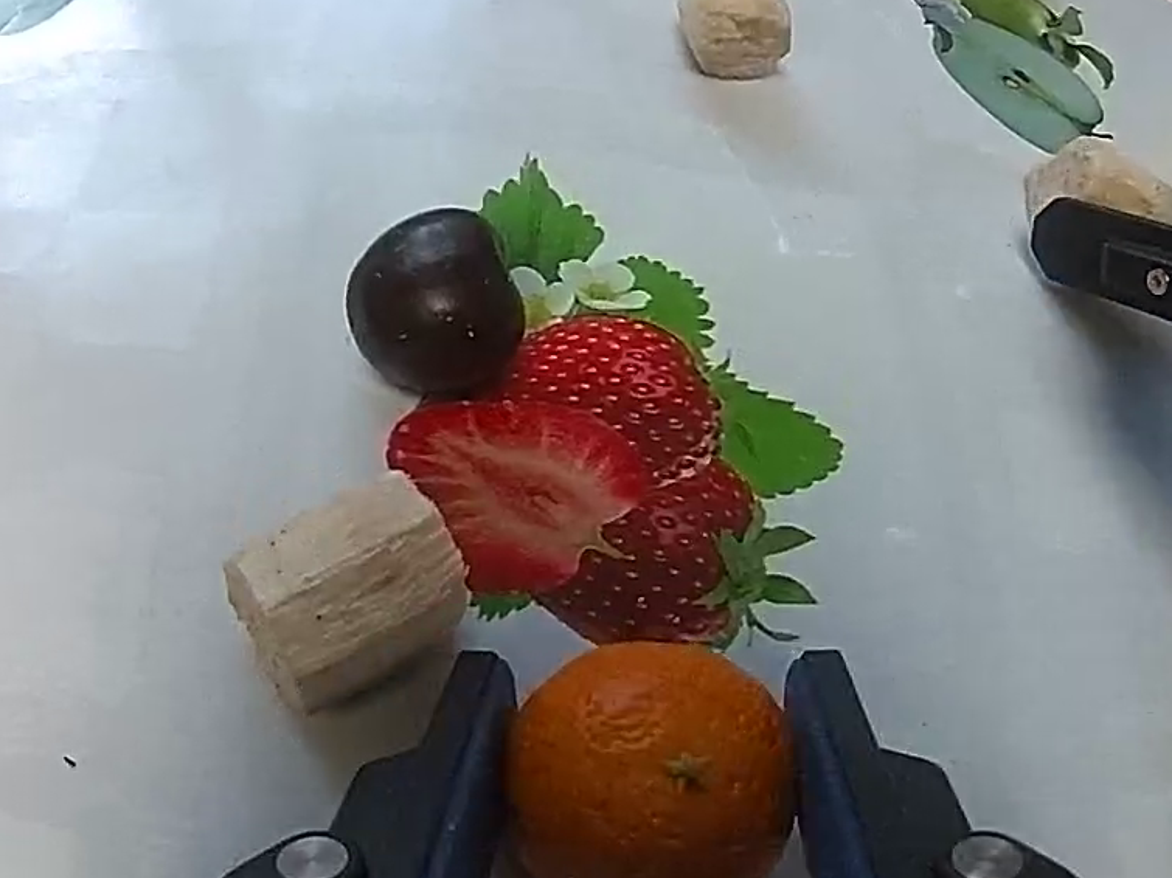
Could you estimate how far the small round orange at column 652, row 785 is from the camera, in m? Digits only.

0.099

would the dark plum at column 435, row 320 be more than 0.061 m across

No.

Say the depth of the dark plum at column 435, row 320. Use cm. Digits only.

13.5

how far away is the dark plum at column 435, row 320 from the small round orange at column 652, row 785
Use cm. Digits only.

7.3

